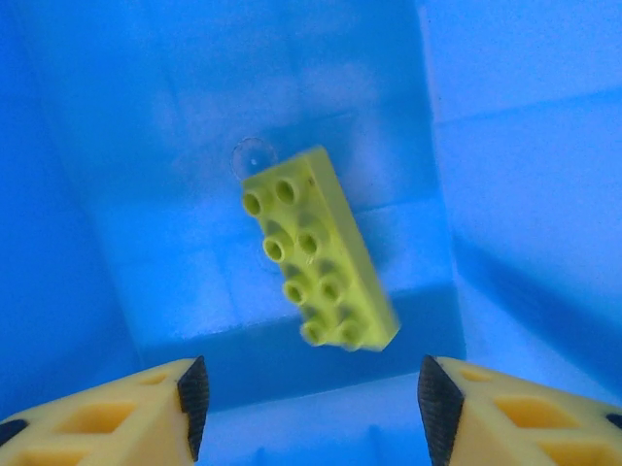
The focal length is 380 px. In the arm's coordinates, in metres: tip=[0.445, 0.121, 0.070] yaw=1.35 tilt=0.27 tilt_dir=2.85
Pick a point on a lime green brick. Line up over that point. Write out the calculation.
Lime green brick: at (319, 248)
Where the gripper would land: (309, 321)
Offset right in the image ≈ 0.003 m
Offset up in the image ≈ 0.026 m
Image right, in the arm's axes = (cos(yaw), sin(yaw)) = (cos(1.35), sin(1.35)) = (0.219, 0.976)
Image up, in the arm's axes = (-sin(yaw), cos(yaw)) = (-0.976, 0.219)
Move = offset right × image right + offset up × image up = 0.003 × (0.219, 0.976) + 0.026 × (-0.976, 0.219) = (-0.025, 0.009) m
Target = tip + move = (0.445, 0.121) + (-0.025, 0.009) = (0.420, 0.130) m
Distance to move = √((-0.025)² + 0.009²) = 0.027 m
Lined up before the move (within 0.02 m)? 0.027 ≥ 0.02, so no
